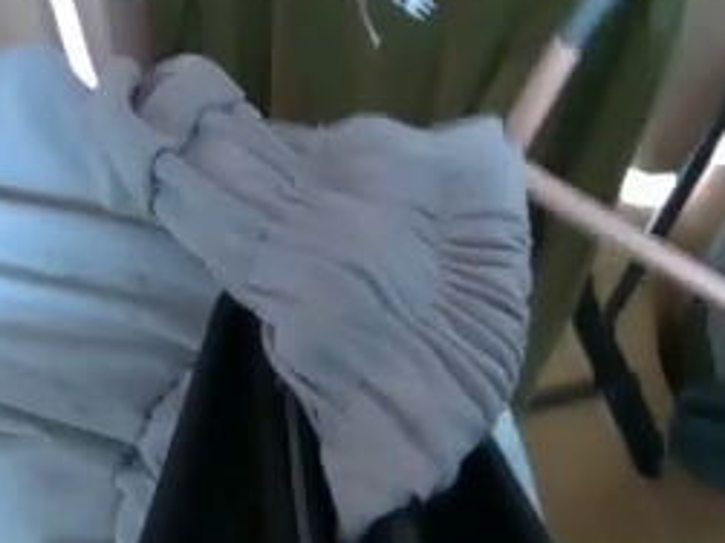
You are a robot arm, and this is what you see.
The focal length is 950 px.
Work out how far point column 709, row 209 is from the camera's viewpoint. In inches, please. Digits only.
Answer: 50.0
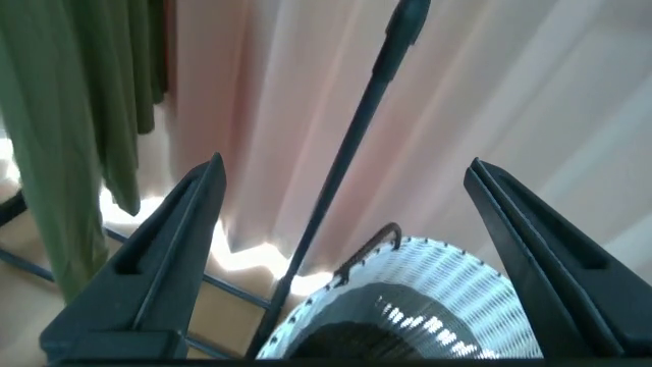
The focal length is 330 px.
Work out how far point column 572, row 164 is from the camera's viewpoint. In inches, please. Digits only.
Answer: 23.0
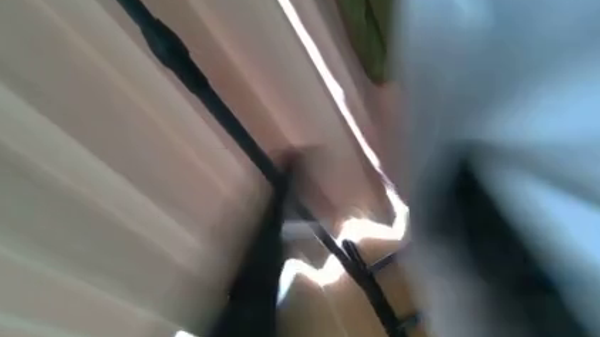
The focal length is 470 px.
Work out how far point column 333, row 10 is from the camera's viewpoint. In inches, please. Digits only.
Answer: 27.9
